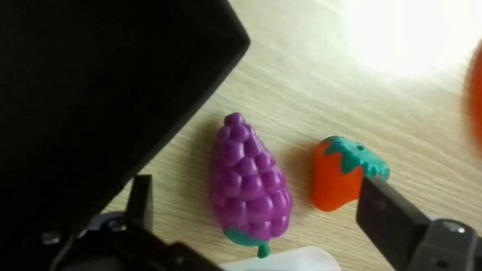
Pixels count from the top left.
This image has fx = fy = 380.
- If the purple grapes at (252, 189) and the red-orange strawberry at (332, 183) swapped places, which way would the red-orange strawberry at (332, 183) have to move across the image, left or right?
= left
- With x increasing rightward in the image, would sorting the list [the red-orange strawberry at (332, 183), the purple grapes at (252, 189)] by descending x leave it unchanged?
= yes
